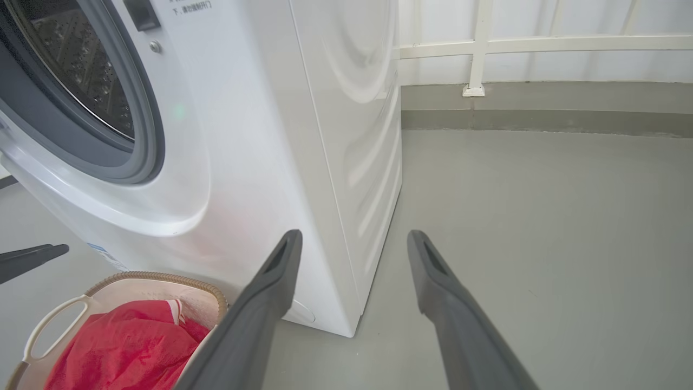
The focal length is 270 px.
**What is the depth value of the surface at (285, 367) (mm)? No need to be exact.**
390

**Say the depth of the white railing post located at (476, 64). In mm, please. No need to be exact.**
773

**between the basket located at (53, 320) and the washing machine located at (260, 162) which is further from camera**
basket

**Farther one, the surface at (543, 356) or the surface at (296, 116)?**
surface at (543, 356)

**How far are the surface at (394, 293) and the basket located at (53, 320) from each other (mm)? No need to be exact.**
522

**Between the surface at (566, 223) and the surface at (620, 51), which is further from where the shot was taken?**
surface at (620, 51)

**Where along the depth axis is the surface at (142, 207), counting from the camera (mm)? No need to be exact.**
358

